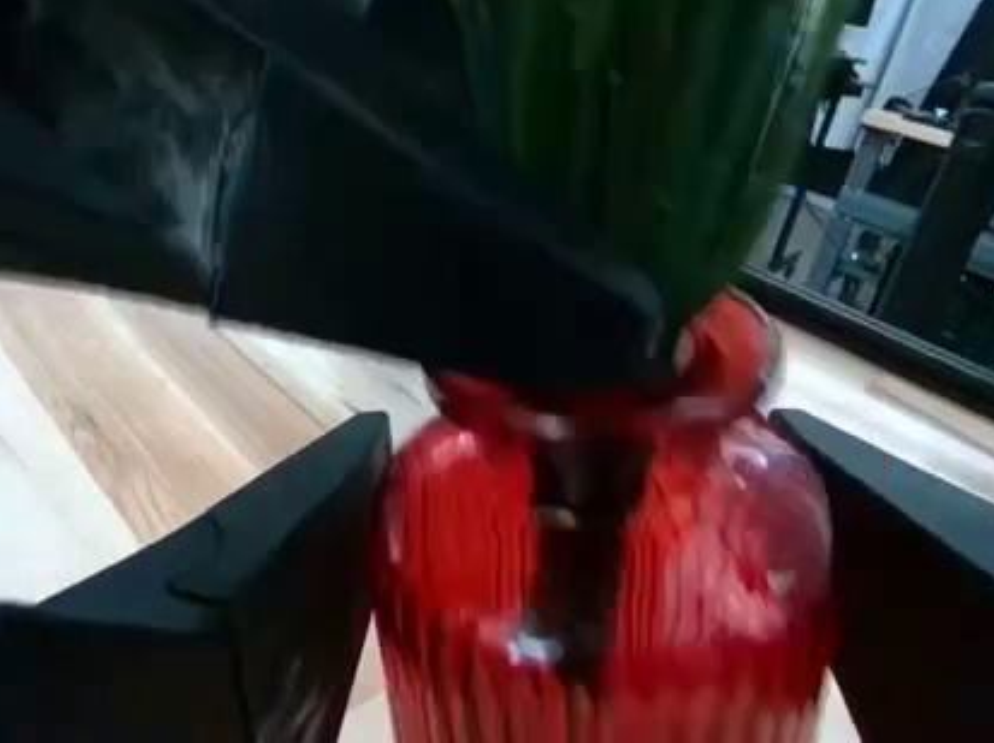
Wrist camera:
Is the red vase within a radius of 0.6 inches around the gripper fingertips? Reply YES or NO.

NO

